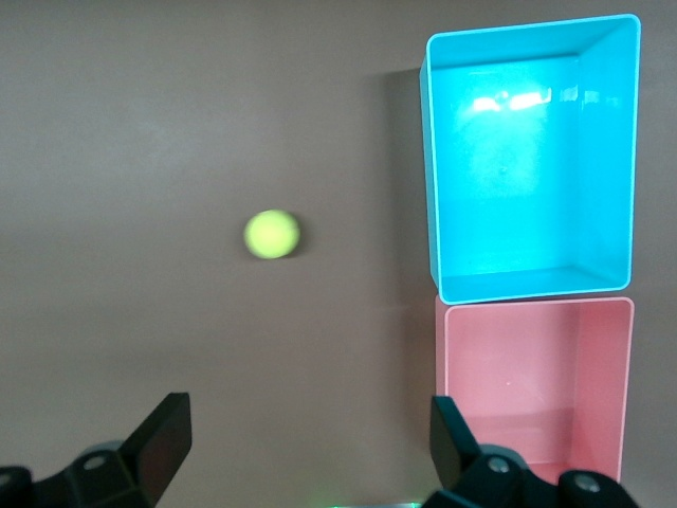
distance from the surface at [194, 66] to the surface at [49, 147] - 24.4cm.
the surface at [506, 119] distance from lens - 57.3cm.
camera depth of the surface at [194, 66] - 56.3cm.
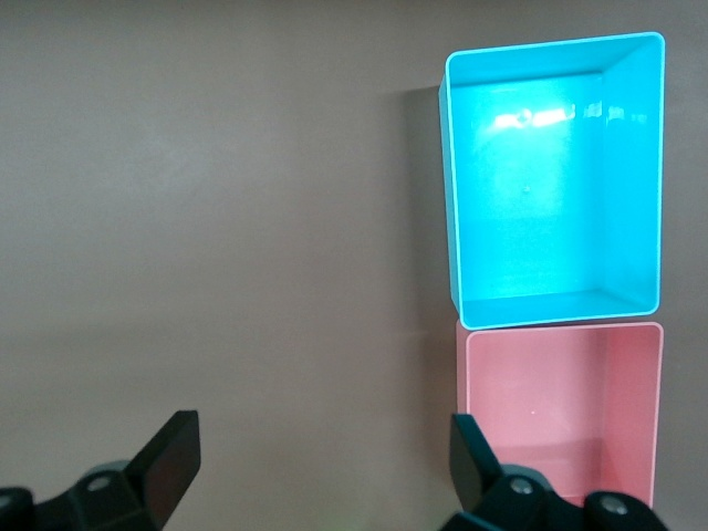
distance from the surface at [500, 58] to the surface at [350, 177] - 23.4cm.
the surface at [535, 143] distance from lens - 58.1cm.
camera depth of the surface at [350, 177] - 59.1cm.
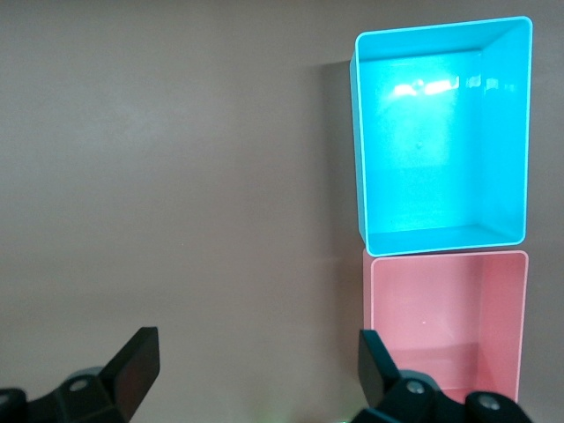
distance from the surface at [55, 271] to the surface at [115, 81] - 36.7cm.
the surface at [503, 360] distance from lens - 58.9cm.
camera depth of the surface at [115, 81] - 57.4cm.
